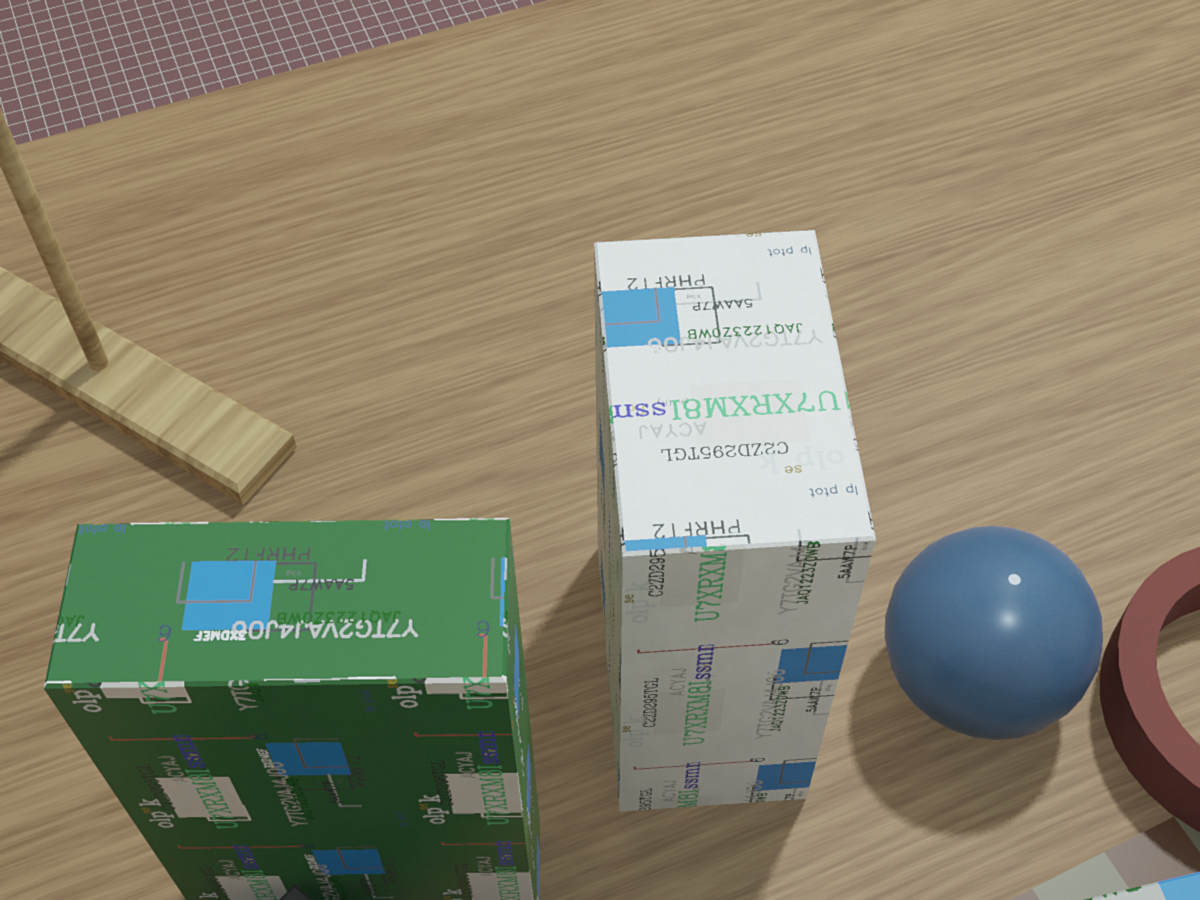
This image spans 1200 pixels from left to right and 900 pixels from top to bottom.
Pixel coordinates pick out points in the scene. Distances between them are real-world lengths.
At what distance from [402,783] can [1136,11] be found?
526 millimetres

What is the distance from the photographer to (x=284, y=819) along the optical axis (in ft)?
1.26

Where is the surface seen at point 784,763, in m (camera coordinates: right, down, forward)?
(0.056, 0.095, 0.476)

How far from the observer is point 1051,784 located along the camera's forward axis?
0.50m

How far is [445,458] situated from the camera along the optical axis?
0.58m

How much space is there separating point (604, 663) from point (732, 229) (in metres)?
0.20

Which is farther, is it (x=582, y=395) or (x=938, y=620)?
(x=582, y=395)

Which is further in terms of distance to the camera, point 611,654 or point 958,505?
point 958,505

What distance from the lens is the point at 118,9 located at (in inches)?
66.33

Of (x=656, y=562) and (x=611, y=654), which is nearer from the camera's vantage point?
(x=656, y=562)

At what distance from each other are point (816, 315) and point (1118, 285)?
26.1 centimetres

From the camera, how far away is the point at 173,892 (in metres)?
0.49

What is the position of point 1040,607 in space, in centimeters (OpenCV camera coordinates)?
(13.0, 4.7, 46.7)

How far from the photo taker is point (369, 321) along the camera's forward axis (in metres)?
0.61

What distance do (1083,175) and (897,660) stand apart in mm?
266

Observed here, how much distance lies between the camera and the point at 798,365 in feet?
1.31

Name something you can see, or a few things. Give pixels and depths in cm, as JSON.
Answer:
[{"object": "box", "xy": [723, 514], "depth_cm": 37.3}]

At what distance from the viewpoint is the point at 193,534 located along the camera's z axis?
1.129 feet
